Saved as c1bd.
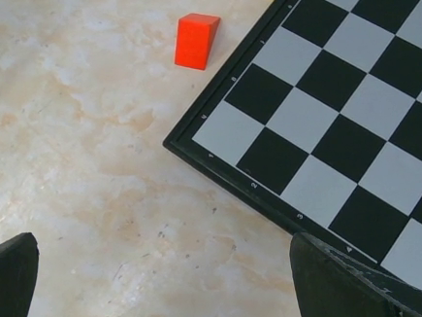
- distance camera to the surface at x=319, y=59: 307 millimeters
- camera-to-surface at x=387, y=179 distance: 278 millimeters
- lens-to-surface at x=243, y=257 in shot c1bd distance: 286 millimeters
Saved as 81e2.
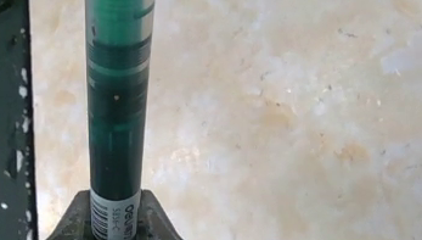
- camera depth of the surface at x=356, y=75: 304 millimeters
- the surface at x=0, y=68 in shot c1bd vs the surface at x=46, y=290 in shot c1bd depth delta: 61 millimeters
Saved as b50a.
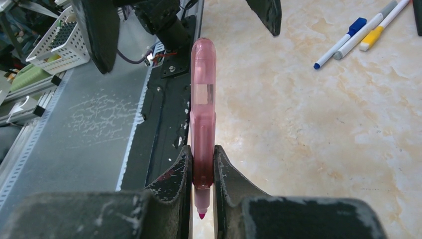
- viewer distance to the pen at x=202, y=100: 109 millimeters
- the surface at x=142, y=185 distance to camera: 352 millimeters
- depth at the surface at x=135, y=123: 435 millimeters
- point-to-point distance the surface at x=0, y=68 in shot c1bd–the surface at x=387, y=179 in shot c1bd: 312 millimeters
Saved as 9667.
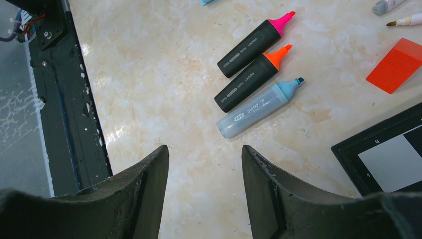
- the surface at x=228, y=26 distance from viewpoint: 269 millimeters
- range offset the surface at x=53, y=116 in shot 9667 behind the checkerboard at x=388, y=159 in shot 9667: 194 millimeters
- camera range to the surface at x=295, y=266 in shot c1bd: 144 millimeters
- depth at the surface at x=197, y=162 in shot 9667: 262 millimeters
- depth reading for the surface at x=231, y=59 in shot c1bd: 312 millimeters
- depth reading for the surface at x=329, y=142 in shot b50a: 270 millimeters
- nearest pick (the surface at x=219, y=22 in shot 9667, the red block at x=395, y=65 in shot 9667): the red block at x=395, y=65 in shot 9667
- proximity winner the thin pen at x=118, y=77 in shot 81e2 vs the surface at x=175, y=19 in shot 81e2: the thin pen at x=118, y=77 in shot 81e2
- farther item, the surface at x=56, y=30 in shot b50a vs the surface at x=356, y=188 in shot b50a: the surface at x=56, y=30 in shot b50a
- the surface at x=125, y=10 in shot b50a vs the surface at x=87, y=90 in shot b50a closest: the surface at x=87, y=90 in shot b50a
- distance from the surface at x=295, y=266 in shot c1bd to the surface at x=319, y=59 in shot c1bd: 200 millimeters
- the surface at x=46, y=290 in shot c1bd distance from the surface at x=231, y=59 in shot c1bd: 213 millimeters
